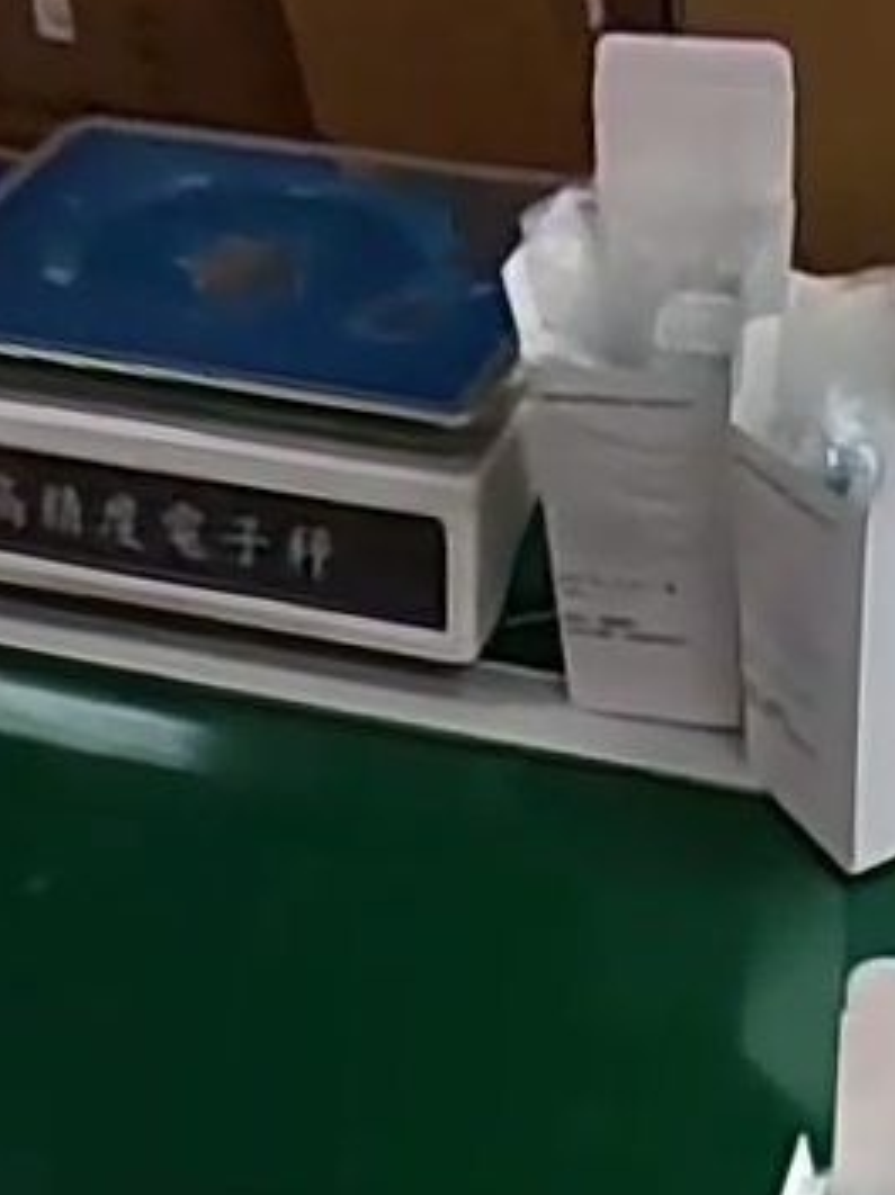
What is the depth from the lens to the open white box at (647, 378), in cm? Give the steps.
Edges: (674, 37), (599, 711)
Physical size across the line of sight ≈ 25.1 cm
Size in pixels = √((674 − 599)² + (711 − 37)²) = 678 px
Focal length ≈ 2110 px
Depth = focal length × physical size / size in pixels = 2110 × 25.1 / 678 = 78.1 cm
